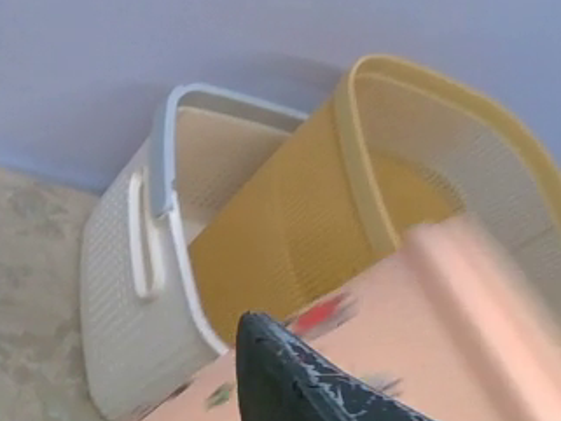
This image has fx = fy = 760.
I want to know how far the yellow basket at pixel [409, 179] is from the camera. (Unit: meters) About 0.763 m
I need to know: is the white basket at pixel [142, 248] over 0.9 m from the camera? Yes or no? No
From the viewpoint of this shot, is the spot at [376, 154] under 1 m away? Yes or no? Yes
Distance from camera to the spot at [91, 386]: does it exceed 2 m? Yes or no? No
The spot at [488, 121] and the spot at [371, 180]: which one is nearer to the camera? The spot at [371, 180]
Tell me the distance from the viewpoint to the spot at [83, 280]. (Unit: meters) About 0.703 m
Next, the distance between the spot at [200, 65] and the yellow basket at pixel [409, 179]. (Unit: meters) About 0.231 m
